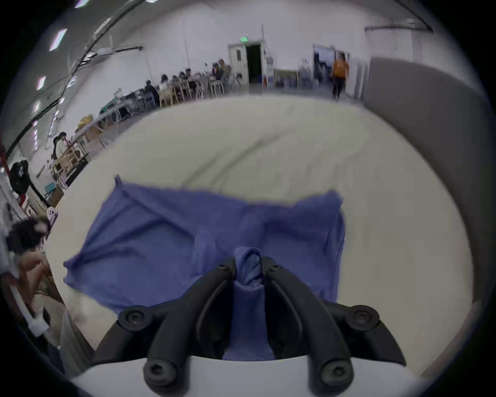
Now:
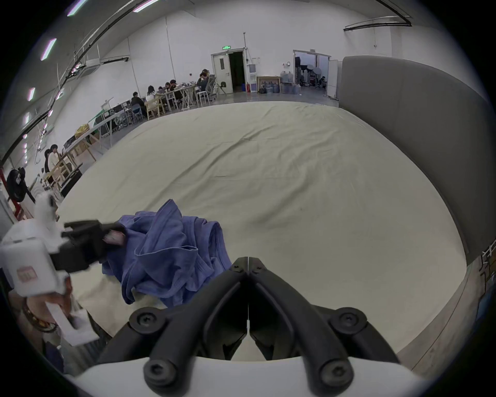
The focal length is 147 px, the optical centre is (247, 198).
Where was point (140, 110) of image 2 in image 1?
[153, 98]
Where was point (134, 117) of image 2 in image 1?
[147, 105]
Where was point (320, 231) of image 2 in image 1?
[353, 288]
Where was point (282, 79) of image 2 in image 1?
[300, 73]
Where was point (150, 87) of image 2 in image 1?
[164, 76]
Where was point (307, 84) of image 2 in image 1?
[325, 80]
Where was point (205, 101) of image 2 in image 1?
[219, 91]
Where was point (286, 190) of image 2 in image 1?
hidden
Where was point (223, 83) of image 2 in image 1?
[239, 75]
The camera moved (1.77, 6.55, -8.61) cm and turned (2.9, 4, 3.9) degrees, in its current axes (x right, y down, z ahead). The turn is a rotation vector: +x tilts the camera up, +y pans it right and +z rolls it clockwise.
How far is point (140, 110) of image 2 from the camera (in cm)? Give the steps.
In image 1: (153, 98)
Lens distortion: too large to triangulate
Estimated depth ≈ 387.2 cm
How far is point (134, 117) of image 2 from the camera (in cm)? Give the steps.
In image 1: (147, 105)
Lens distortion: too large to triangulate
Estimated depth ≈ 418.6 cm
